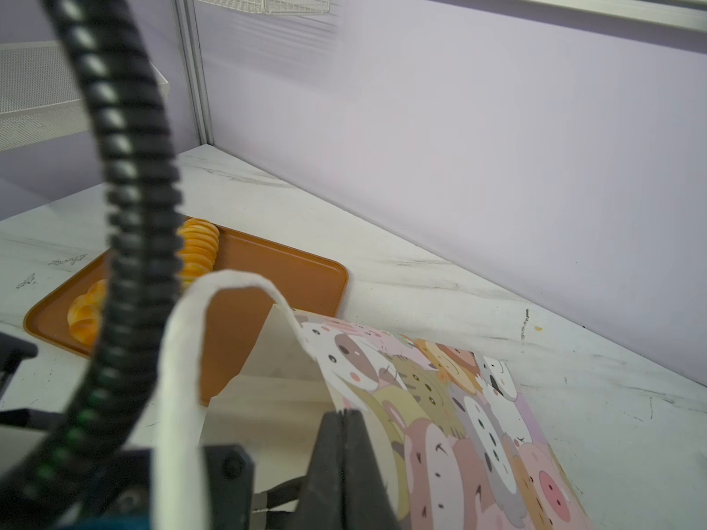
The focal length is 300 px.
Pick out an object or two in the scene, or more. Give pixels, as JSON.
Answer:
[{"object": "paper bag", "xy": [449, 413]}]

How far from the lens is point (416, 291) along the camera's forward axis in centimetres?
51.7

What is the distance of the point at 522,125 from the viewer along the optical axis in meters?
0.437

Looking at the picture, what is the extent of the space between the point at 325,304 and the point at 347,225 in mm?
207

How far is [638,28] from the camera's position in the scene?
1.102ft

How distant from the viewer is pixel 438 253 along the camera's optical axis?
0.620 metres

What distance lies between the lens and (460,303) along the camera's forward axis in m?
0.514

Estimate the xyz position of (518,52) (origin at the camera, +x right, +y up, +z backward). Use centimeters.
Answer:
(21.9, 26.5, -39.6)

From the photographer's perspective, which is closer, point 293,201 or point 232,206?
point 232,206

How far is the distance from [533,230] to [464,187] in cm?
12.9

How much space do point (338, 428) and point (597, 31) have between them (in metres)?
0.495

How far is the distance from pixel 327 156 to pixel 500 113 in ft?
1.109

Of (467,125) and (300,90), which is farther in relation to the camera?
(300,90)

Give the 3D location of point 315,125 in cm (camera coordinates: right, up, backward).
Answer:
(-8.1, 27.7, -61.5)

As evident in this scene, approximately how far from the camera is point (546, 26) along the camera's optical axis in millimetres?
371

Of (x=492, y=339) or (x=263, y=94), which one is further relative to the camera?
(x=263, y=94)

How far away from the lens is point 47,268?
431mm

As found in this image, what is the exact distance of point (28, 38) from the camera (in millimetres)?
449
